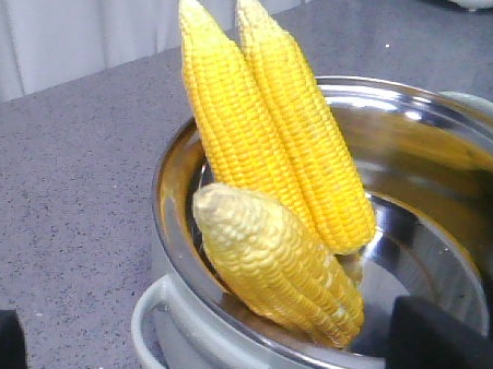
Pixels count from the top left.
Q: Relative to the corn, tell me if the pot at <469, 199> is right or left in the image.
A: Right.
Q: How does the corn compare with the pot at <469, 199> in distance from the camera? Answer farther or closer.
A: Closer.
Q: which way does the pot at <469, 199> move in the image to get to the corn, up or down?
A: Down.
